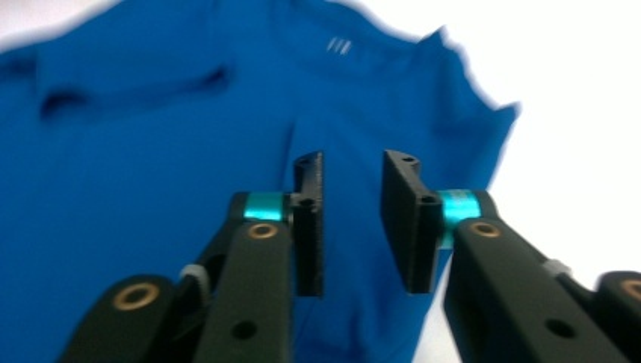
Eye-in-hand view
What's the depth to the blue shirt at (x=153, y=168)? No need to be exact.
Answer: About 18 centimeters
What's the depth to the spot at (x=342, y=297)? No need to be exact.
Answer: About 14 centimeters
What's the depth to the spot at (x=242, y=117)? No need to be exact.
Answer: About 19 centimeters
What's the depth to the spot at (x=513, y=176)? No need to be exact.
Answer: About 18 centimeters
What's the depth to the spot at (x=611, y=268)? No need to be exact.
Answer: About 15 centimeters
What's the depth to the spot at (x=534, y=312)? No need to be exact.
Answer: About 5 centimeters
